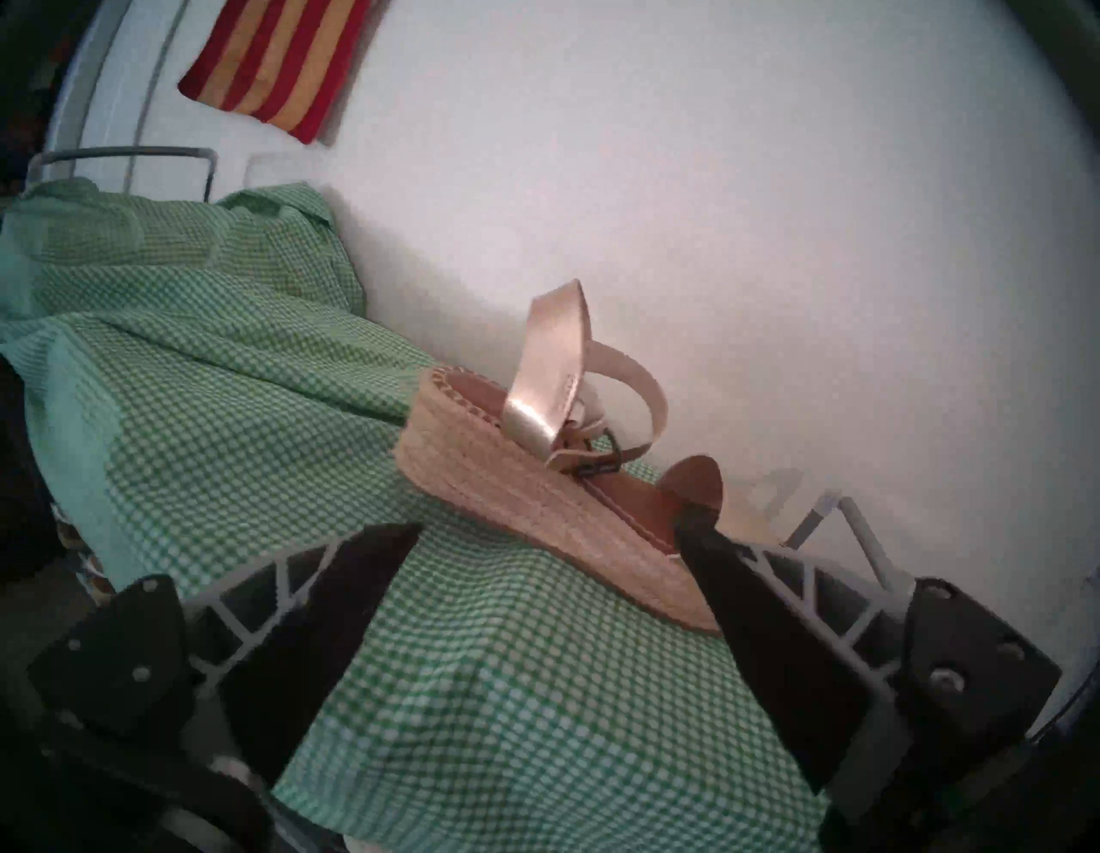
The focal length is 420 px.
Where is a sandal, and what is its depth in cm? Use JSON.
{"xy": [513, 457], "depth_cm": 19.9}
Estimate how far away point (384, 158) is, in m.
0.45
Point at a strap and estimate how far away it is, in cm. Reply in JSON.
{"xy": [697, 478], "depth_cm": 24.3}
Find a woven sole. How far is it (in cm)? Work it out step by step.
Pixel: (452, 451)
Opposite edges: (410, 412), (661, 617)
Span in the image = √((661 − 410)² + (617 − 412)²) = 324 px
Actual span ≈ 16.8 cm
Distance from the camera = focal length × actual span / span in the image = 420 × 16.8 / 324 = 21.8 cm
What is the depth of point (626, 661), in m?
0.17
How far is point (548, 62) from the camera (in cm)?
36.2
